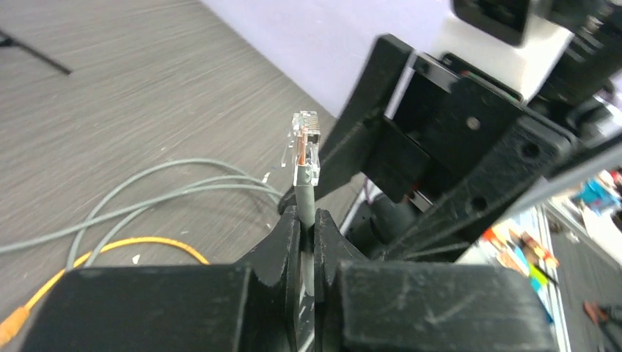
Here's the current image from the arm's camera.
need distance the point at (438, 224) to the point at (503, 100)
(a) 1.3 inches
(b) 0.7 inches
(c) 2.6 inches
c
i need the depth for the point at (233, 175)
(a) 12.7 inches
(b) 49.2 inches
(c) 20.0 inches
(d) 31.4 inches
c
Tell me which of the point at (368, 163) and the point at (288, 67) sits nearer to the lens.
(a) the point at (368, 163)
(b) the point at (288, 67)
a
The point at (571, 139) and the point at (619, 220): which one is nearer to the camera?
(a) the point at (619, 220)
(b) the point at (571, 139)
b
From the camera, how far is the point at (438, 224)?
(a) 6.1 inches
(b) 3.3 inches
a
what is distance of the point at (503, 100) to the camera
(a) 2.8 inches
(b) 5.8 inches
b
